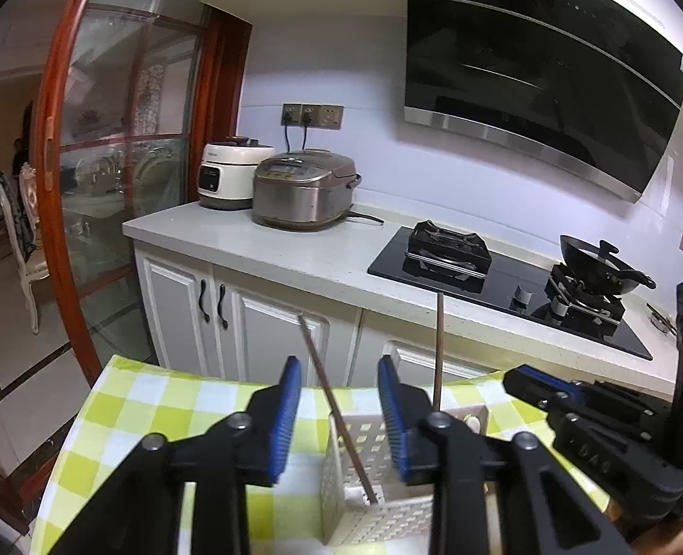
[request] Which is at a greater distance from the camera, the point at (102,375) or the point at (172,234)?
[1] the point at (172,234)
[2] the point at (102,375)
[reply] [1]
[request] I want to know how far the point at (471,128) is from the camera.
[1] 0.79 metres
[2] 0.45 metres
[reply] [1]
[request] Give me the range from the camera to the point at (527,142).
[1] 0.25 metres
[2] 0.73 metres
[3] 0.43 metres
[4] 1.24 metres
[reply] [2]
